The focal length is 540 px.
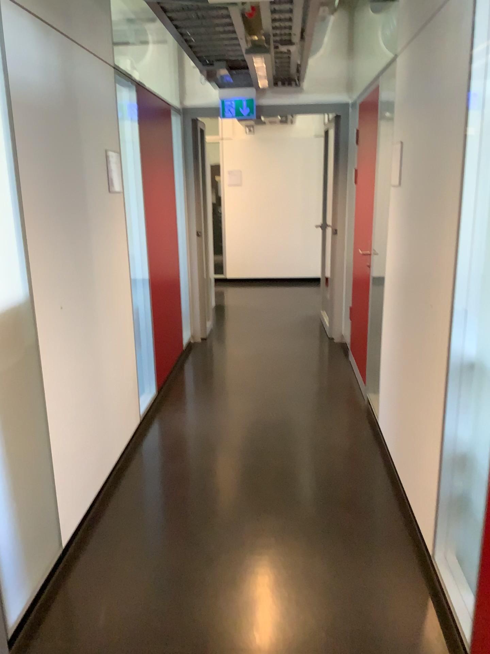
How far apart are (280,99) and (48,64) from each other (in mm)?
3113

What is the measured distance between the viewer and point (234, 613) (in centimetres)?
198

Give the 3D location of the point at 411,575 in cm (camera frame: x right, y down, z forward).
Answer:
(67, 102, 217)

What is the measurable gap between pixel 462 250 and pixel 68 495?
1.86m

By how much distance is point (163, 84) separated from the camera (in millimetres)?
4871

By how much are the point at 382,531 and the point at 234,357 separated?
258 cm

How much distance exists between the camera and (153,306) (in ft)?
12.9

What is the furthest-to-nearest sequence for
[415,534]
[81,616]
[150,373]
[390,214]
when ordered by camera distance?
[150,373] → [390,214] → [415,534] → [81,616]

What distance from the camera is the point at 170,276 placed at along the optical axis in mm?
4621

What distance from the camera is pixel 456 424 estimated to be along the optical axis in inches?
77.4

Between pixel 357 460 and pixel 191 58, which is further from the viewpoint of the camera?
pixel 191 58

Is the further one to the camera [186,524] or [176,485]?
[176,485]

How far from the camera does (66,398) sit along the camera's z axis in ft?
7.61

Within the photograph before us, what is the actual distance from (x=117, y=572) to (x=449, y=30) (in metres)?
2.38

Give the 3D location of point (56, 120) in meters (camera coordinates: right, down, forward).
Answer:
(-0.76, -0.81, 2.21)

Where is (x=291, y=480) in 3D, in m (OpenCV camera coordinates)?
(0.25, 0.84, 2.85)

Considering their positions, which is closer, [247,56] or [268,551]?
[268,551]

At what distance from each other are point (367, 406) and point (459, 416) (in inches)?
67.4

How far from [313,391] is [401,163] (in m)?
2.03

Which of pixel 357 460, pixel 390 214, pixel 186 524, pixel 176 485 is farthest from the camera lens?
pixel 390 214

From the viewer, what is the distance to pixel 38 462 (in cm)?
205

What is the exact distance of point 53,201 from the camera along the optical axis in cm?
219

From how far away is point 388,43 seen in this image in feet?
9.27
